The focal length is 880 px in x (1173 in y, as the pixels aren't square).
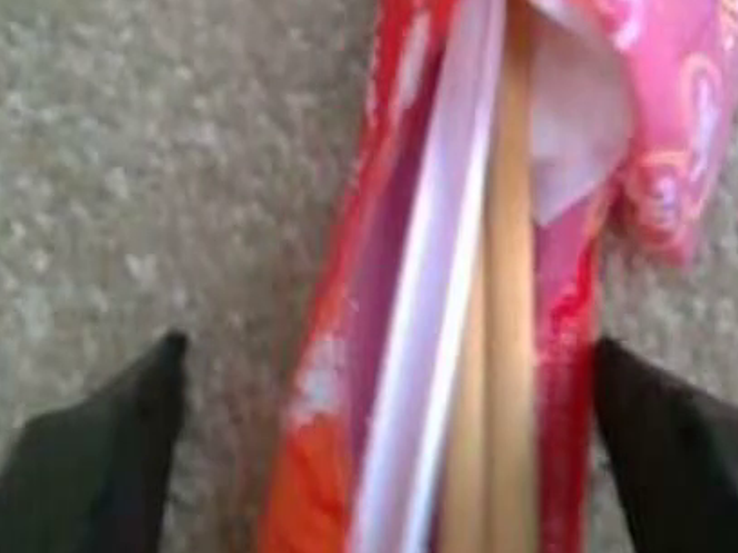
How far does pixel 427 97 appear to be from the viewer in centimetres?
12.4

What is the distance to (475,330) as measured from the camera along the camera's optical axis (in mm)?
127

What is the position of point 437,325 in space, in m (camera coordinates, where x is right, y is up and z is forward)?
(0.009, -0.005, 0.123)

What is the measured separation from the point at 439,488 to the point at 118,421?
0.046 metres

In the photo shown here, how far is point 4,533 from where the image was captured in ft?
0.273

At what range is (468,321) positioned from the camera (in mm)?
127

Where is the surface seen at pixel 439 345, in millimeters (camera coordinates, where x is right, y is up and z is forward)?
(9, -7, 121)

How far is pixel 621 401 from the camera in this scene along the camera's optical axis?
12.3 cm

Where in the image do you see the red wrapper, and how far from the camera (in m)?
(425, 486), 0.118 m

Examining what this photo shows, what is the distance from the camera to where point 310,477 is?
117 millimetres

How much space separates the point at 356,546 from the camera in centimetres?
11.4

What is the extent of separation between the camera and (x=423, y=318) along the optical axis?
4.81 inches
